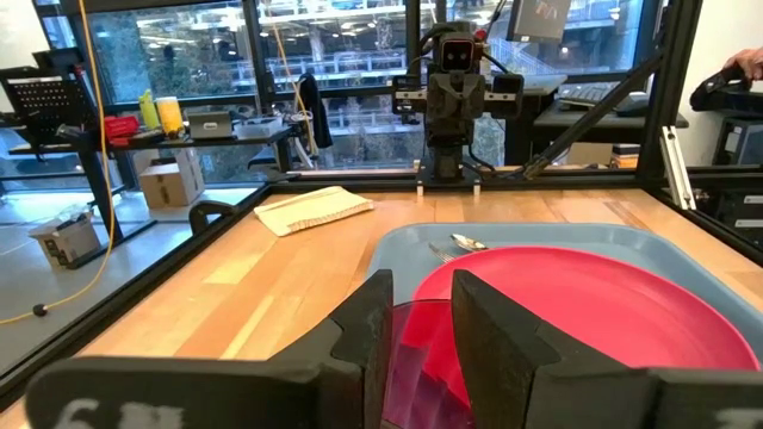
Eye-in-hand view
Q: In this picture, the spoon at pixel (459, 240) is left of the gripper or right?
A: Hmm, right.
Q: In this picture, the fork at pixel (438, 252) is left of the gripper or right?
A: Hmm, right.
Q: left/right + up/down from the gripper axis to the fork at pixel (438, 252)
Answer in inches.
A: It's 2.5 inches right and 6.8 inches down in the gripper's frame.
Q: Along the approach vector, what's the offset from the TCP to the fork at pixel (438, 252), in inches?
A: Roughly 15.5 inches.
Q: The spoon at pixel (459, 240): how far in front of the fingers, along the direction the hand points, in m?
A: Roughly 0.402 meters ahead of the tips.
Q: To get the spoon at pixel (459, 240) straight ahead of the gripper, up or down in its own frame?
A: Move down.
